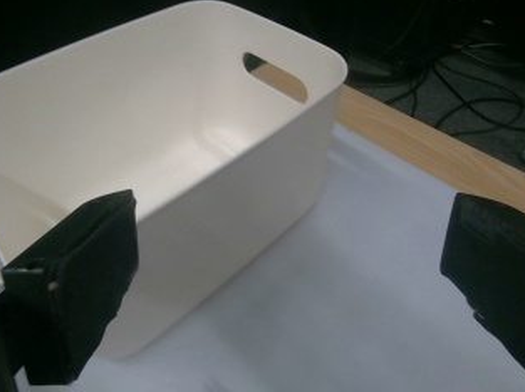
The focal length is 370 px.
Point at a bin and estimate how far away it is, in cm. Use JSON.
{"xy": [151, 131], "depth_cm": 37.8}
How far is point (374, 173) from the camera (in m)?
0.384
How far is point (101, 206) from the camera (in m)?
0.080
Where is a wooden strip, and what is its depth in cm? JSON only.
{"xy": [470, 166], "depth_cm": 41.3}
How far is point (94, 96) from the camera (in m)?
0.317
